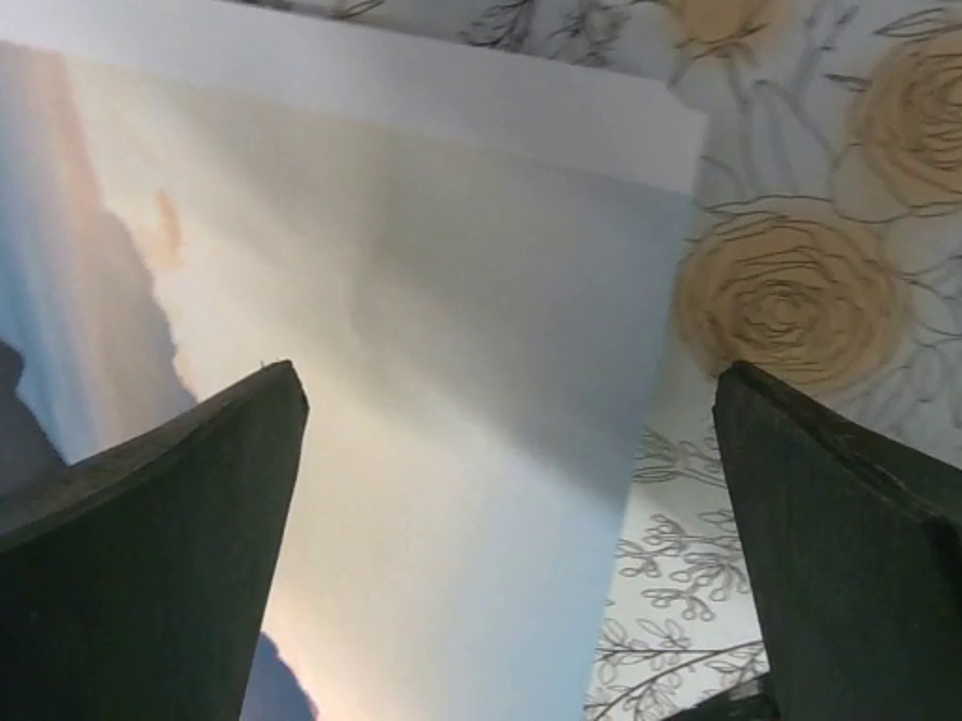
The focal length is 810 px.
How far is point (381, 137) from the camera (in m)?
0.153
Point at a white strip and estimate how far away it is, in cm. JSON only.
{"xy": [594, 122], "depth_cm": 13.8}
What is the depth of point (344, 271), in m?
0.171
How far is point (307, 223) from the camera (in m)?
0.169
